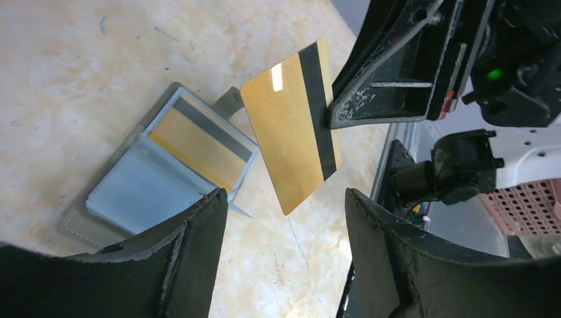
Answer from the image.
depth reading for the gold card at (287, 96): 5 inches
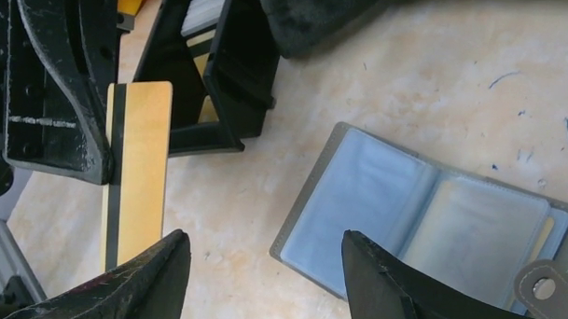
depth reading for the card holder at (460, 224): 9 inches
